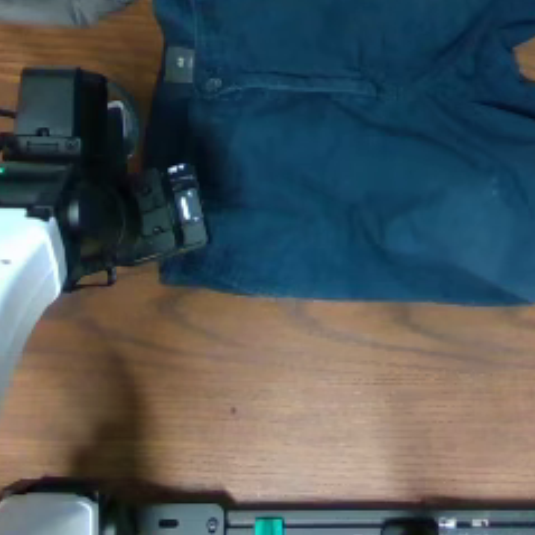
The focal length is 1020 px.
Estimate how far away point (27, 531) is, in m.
0.588
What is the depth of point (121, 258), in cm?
77.0
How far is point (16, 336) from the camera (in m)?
0.541
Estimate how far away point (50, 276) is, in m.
0.578
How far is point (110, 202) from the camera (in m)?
0.720
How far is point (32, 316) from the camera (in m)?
0.564
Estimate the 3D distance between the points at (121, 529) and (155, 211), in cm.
22.7
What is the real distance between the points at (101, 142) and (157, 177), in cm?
8.3
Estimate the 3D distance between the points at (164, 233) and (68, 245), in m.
0.162
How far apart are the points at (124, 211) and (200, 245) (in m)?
0.071
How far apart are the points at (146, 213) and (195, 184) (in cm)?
4.7
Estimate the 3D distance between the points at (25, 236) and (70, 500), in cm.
21.6
